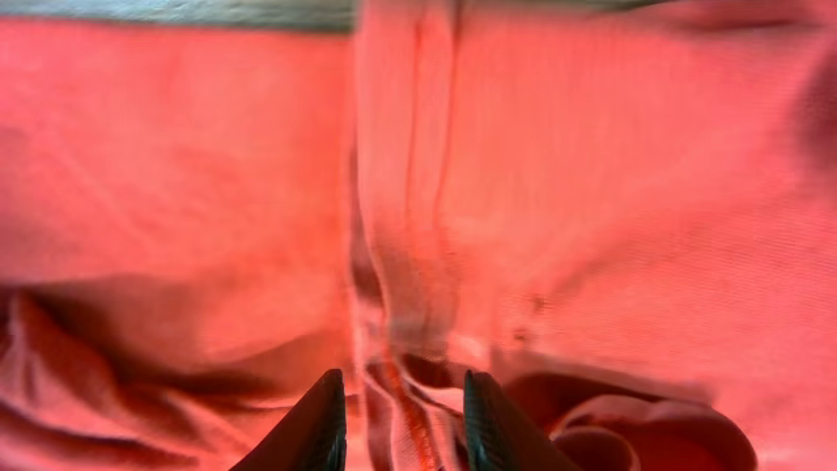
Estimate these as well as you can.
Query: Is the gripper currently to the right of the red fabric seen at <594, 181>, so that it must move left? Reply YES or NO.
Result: NO.
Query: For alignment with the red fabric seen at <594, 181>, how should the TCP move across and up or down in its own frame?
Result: Right: 1.5 in, up: 1.7 in.
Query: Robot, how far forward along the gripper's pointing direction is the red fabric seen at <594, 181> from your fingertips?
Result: Approx. 0.7 in.
